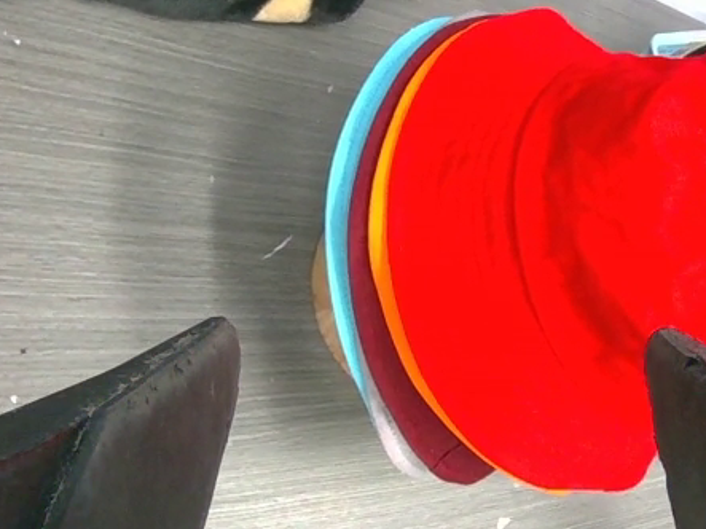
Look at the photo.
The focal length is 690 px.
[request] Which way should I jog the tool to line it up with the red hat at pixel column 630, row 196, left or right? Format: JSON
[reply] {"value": "right"}
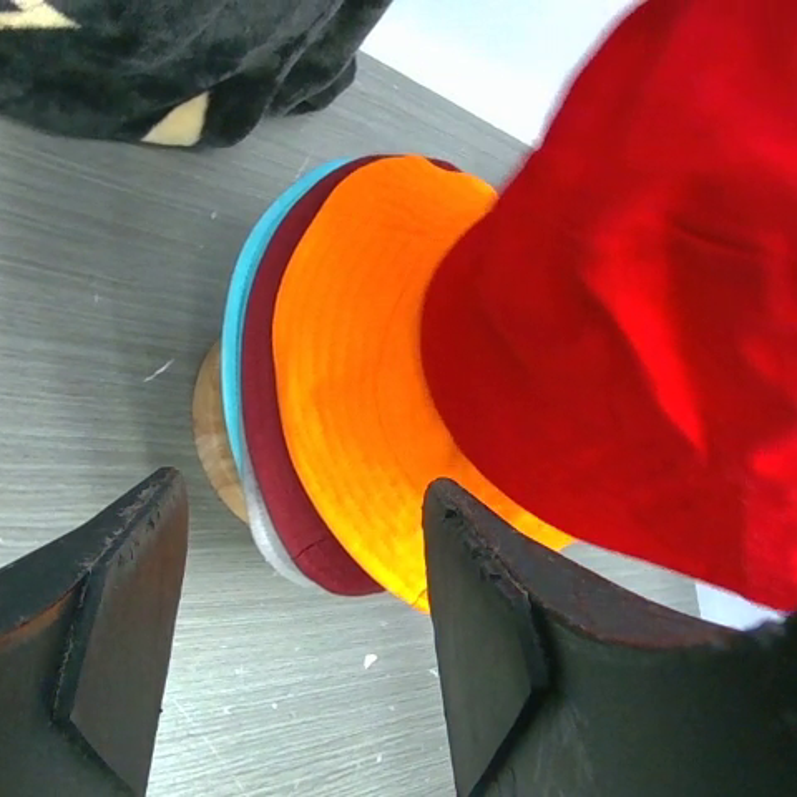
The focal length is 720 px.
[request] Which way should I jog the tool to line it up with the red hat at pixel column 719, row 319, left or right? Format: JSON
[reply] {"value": "right"}
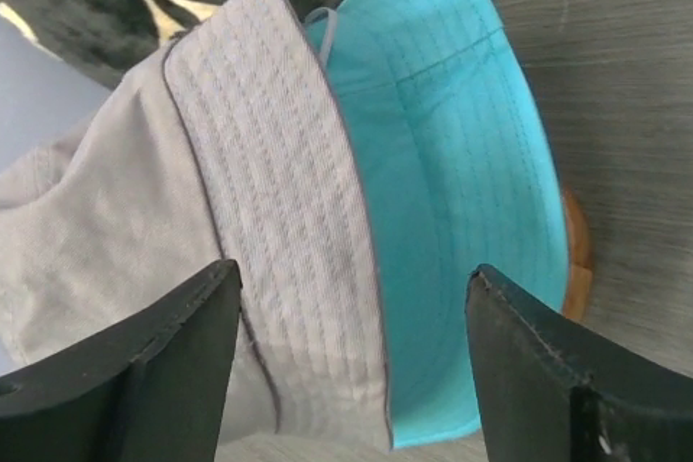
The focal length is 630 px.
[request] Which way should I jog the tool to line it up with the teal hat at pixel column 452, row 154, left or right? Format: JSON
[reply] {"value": "right"}
